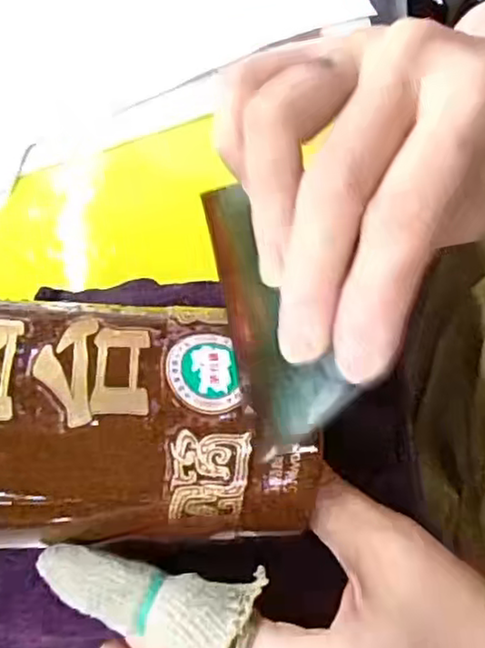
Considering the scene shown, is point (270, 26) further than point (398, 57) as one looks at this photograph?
Yes

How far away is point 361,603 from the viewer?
8.17 inches

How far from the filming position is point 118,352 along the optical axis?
206 millimetres

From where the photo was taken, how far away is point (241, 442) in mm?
205

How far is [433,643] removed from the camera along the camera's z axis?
0.205m

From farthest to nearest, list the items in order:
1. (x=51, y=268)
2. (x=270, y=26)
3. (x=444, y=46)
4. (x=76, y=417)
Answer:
1. (x=270, y=26)
2. (x=51, y=268)
3. (x=76, y=417)
4. (x=444, y=46)

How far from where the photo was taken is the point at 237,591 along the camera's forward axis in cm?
20.1

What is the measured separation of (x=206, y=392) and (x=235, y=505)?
0.036m

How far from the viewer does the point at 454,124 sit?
0.526 ft

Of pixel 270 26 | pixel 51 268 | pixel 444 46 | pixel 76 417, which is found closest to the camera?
pixel 444 46

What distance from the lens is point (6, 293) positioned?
1.144ft

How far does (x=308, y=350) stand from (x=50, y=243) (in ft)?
0.685

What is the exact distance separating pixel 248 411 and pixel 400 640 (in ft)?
0.257

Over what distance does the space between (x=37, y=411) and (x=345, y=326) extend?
92 mm

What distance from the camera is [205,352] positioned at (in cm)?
21.2

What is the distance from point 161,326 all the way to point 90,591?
0.079 m

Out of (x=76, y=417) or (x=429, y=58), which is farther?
(x=76, y=417)

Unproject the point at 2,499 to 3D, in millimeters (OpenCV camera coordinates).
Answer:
(-72, 51, 208)

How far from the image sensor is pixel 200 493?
0.676ft

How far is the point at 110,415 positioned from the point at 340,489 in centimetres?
8.6

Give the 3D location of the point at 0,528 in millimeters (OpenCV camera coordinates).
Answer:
(-73, 60, 210)

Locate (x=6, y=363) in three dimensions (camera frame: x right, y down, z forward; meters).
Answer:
(-0.069, 0.011, 0.196)

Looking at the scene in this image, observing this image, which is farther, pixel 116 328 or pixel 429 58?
pixel 116 328
